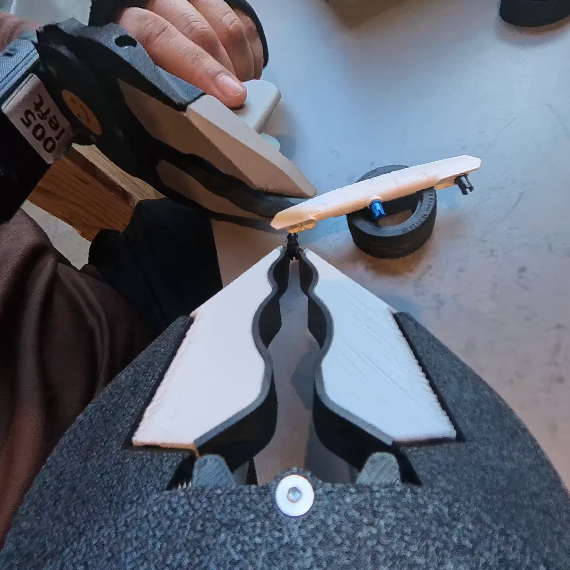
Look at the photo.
Q: In terms of depth, which comes first from the camera: the spot at column 566, row 325 or the spot at column 186, row 441?
A: the spot at column 186, row 441
Q: Less than 7 cm between the lens and the spot at column 117, row 65? Return a boolean.
A: False
Q: Quick one: the spot at column 78, row 214 or the spot at column 62, row 58, which is farther out from the camera?
A: The spot at column 78, row 214 is farther.
Q: Would the spot at column 125, row 205 be more than 100 cm from the camera in this shot? Return a boolean.
A: False
Q: The spot at column 126, row 146 is less than 30 cm from camera, true? Return a boolean.
A: True
